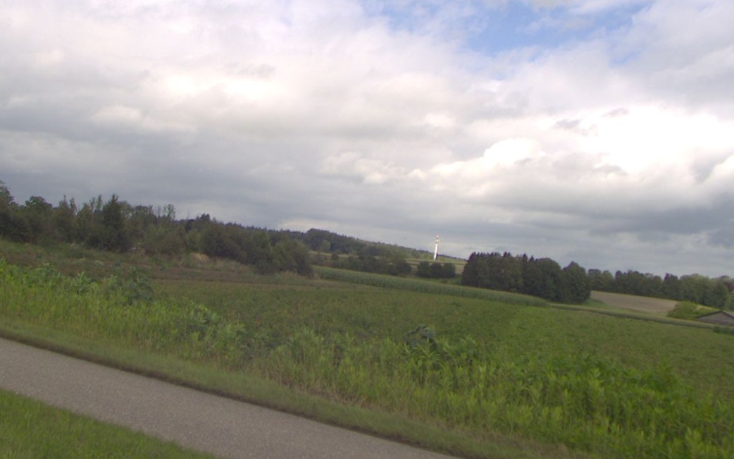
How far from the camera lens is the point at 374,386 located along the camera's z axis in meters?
9.83

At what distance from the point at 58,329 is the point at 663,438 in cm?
931

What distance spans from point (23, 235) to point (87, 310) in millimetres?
50678

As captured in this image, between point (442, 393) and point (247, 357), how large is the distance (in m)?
3.79

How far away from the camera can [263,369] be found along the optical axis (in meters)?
9.81

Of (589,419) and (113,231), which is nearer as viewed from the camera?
(589,419)

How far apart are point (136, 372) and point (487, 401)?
4657 mm

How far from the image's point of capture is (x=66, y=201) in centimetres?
6450

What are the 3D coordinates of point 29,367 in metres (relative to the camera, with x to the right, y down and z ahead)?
(-4.25, 1.67, 8.25)

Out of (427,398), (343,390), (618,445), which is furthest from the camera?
(343,390)

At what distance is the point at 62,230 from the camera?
6277 cm

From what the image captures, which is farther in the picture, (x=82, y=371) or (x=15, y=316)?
(x=15, y=316)

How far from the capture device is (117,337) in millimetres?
11473

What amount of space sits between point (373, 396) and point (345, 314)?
22.3 m

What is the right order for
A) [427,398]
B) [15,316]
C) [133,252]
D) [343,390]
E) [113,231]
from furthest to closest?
[133,252], [113,231], [15,316], [343,390], [427,398]

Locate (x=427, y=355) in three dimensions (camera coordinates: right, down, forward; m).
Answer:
(0.96, 2.01, 11.58)

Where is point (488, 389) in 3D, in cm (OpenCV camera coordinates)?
(168, 218, 1002)

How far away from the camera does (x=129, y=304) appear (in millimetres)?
13927

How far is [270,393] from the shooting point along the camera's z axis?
28.3 ft

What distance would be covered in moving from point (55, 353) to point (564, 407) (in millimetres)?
7250

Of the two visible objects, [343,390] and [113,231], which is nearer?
[343,390]

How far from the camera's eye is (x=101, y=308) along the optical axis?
12.2m

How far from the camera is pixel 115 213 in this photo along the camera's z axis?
71.3 meters
